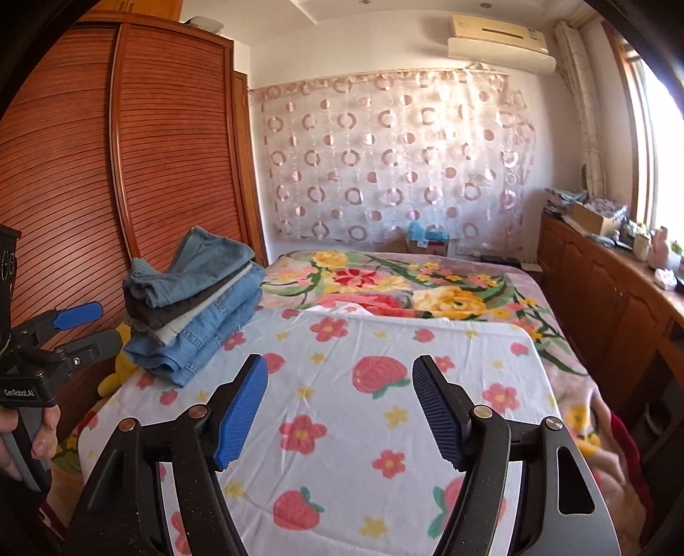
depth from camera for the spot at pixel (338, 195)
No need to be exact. 206 centimeters
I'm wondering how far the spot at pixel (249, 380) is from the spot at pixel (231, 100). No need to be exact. 153 centimeters
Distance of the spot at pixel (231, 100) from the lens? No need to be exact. 106 centimeters
